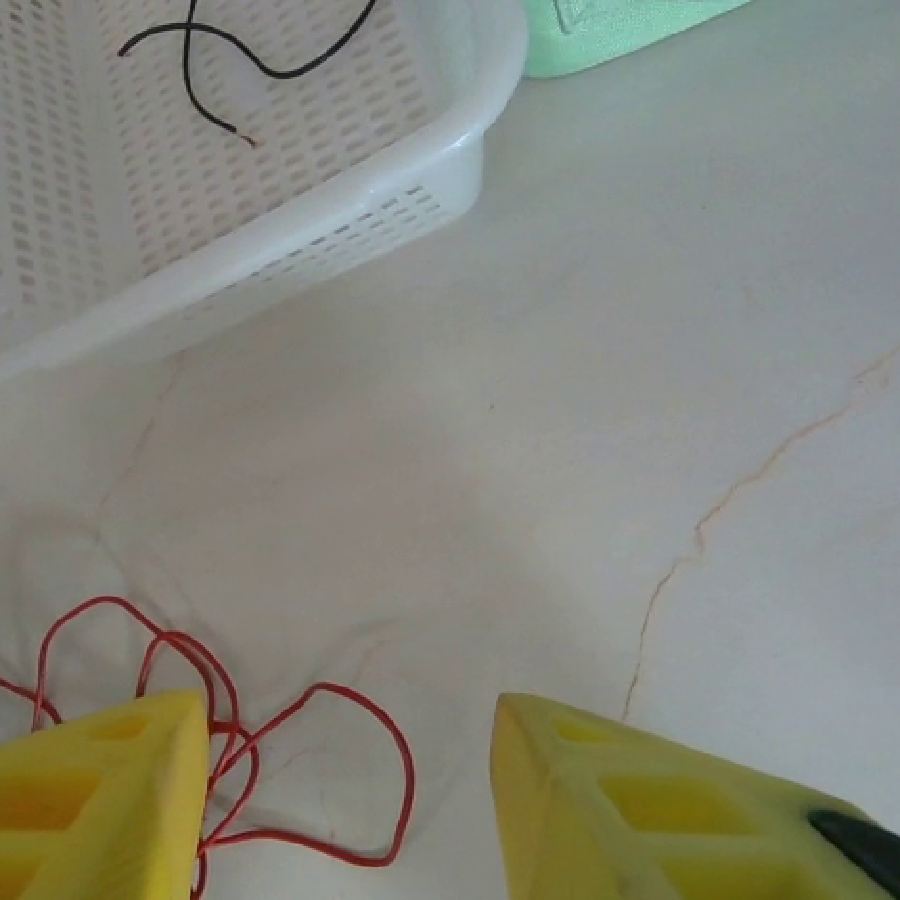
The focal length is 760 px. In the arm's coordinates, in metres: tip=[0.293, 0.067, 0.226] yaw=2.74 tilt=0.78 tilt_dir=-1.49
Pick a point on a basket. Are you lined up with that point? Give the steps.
Basket: pixel (85, 211)
Where the gripper would land if lowered vertically: (584, 657)
Error right in the picture ≈ -0.241 m
Error up in the picture ≈ 0.228 m
Picture right, in the arm's axes = (cos(yaw), sin(yaw)) = (cos(2.74), sin(2.74)) = (-0.920, 0.391)
Picture up, in the arm's axes = (-sin(yaw), cos(yaw)) = (-0.391, -0.920)
Move = error right × picture right + error up × picture up = -0.241 × (-0.920, 0.391) + 0.228 × (-0.391, -0.920) = (0.133, -0.304) m
Goal = tip + move = (0.293, 0.067) + (0.133, -0.304) = (0.426, -0.237) m
Length of the move = √(0.133² + (-0.304)²) = 0.332 m
Lined up (within 0.02 m)? 0.332 ≥ 0.02, so no
